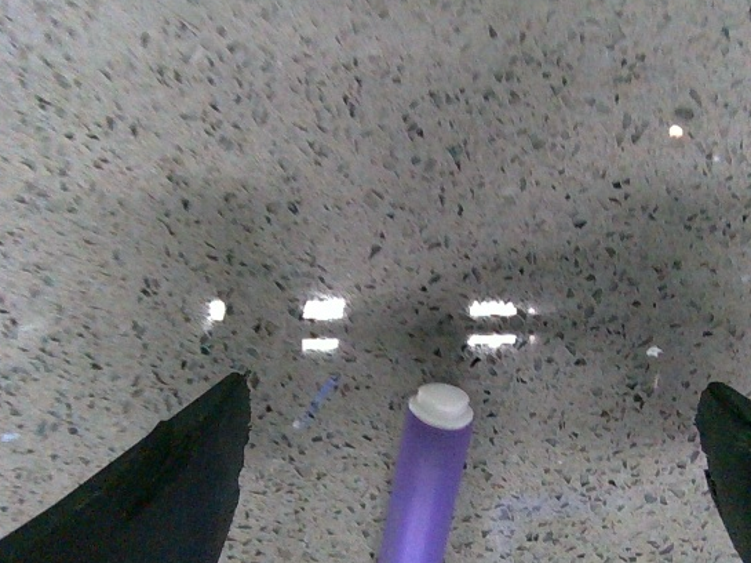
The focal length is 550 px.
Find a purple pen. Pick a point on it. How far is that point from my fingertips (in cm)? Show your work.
Where the fingertips would meet: at (467, 389), depth ≈ 10.2 cm
Purple pen: at (437, 433), depth ≈ 11.8 cm
Forward = object depth - fingertip depth = 11.8 - 10.2 = 1.6 cm
Right of the fingertips ≈ -0.5 cm
Down from the fingertips ≈ 1.3 cm
Distance = √(forward² + right² + down²) = √(1.6² + (-0.5)² + 1.3²) = 2.1 cm
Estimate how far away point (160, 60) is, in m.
0.114
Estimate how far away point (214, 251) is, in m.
0.120
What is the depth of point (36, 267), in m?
0.119
